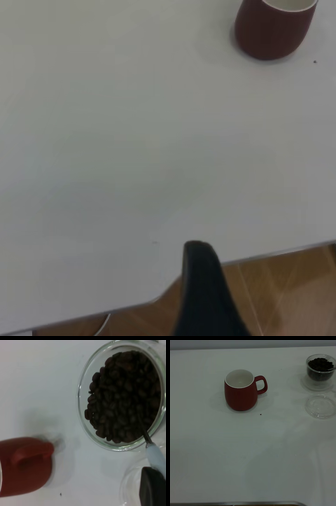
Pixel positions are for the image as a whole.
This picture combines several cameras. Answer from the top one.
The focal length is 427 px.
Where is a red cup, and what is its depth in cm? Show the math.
Location: (275, 27)
Edge pixels: (234, 30), (307, 30)
Apparent size = 307 - 234 = 73 px
True size ≈ 9.4 cm
Depth = focal length × true size / apparent size = 427 × 9.4 / 73 = 55.0 cm
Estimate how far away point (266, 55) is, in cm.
58.6
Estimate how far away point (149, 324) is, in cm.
121.0
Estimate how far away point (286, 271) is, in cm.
134.9
